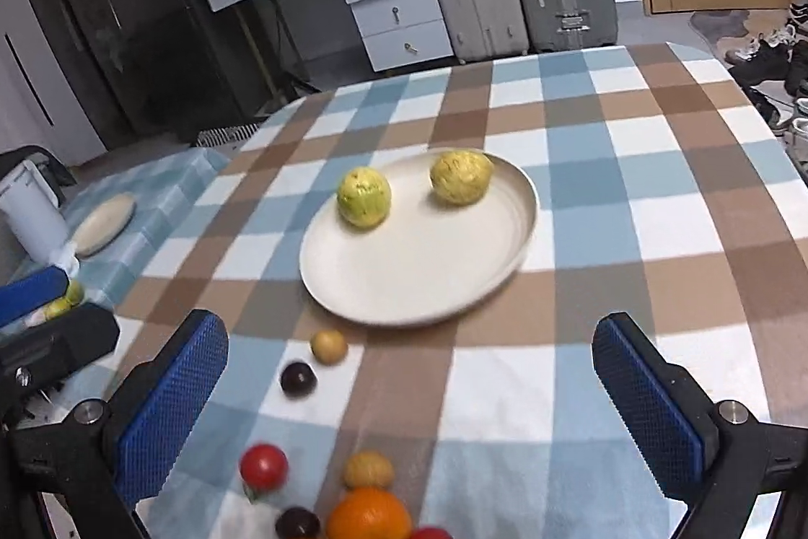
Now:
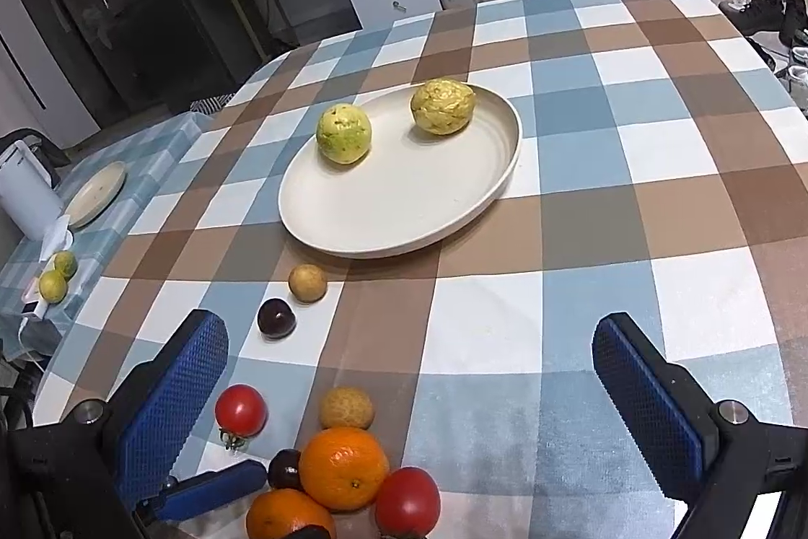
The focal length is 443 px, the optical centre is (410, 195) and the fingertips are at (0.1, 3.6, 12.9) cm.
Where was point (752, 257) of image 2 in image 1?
[750, 334]
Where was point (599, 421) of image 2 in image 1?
[602, 486]
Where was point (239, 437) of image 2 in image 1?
[263, 491]
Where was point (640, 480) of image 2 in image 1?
[638, 536]
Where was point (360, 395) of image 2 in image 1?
[382, 459]
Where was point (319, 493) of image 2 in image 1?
out of view
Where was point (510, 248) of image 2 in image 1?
[525, 322]
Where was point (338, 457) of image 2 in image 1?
[365, 518]
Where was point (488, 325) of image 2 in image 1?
[502, 395]
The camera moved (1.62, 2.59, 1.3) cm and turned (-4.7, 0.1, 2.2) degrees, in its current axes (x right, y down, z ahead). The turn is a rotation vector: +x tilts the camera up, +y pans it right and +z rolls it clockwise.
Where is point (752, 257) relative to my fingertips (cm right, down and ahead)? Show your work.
In image 1: (750, 334)
Lens distortion: too large to triangulate
Estimated depth ≈ 21.0 cm
Right of the camera ≈ 21.0 cm
Down from the camera ≈ 3.9 cm
Offset = (right, down, depth) - fingertips = (21.0, 3.9, 21.0) - (0.1, 3.6, 12.9) = (20.9, 0.3, 8.1) cm
If I closed now, would that point be between the fingertips? no
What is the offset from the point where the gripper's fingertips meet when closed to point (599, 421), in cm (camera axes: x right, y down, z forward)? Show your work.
In image 1: (602, 486)
Lens distortion: too large to triangulate
Estimated depth ≈ 18.6 cm
Right of the camera ≈ 9.4 cm
Down from the camera ≈ 11.3 cm
Offset = (right, down, depth) - fingertips = (9.4, 11.3, 18.6) - (0.1, 3.6, 12.9) = (9.3, 7.7, 5.7) cm
If I closed now, would that point be between the fingertips? no
